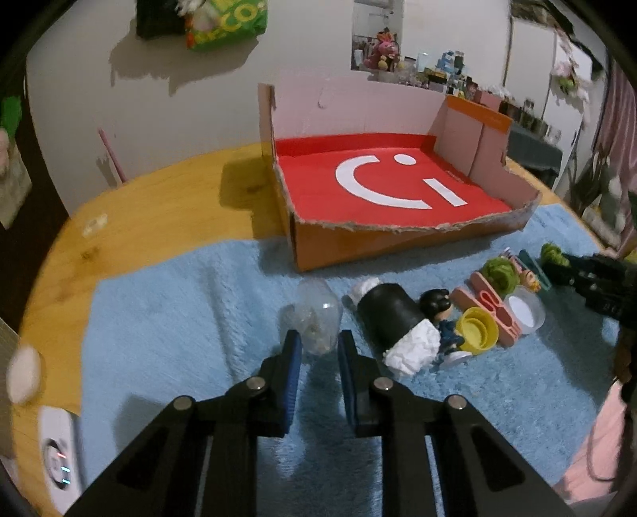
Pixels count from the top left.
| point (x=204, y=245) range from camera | 20 cm |
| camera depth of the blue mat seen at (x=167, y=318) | 15 cm |
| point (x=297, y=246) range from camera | 14 cm |
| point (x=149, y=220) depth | 23 cm |
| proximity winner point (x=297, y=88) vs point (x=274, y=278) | point (x=274, y=278) |
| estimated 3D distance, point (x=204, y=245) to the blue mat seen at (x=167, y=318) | 8 cm |
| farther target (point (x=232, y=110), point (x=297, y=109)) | point (x=232, y=110) |
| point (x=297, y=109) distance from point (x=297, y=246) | 21 cm |
